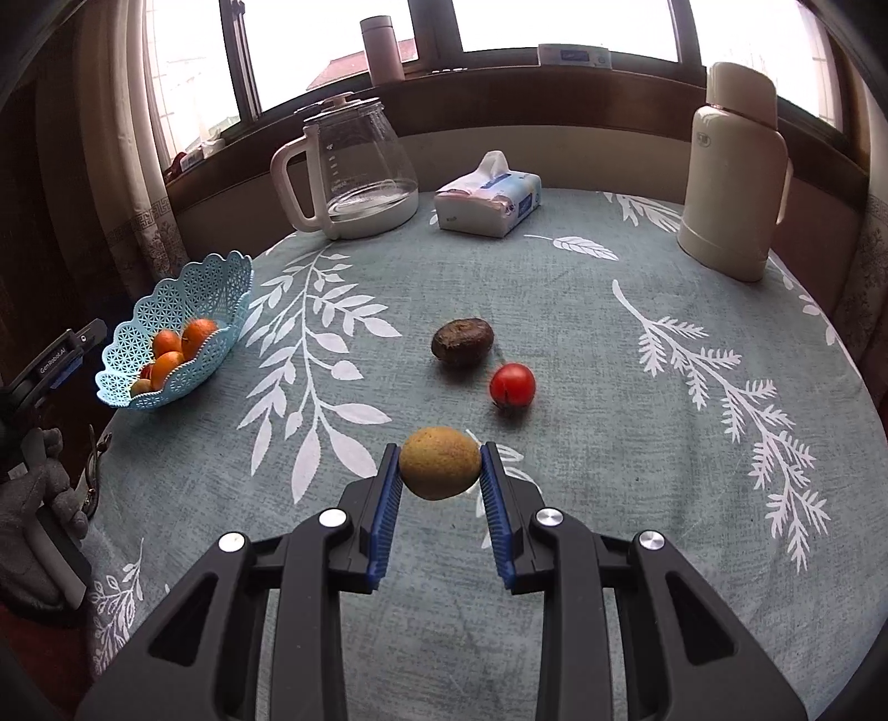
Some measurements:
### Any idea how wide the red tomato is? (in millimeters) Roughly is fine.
27 mm

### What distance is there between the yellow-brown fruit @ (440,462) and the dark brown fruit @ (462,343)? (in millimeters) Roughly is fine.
119 mm

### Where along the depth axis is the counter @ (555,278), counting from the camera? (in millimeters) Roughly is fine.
282 mm

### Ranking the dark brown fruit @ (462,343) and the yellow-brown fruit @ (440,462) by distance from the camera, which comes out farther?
the dark brown fruit

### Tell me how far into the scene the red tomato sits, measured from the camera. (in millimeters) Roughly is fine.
188 mm

